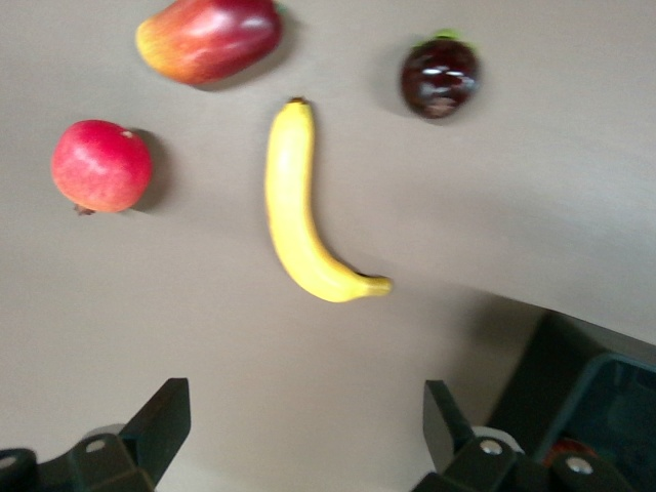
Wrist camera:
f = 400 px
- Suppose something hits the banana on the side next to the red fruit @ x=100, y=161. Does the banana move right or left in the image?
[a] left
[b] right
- b
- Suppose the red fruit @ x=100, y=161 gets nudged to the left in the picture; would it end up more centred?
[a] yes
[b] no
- b
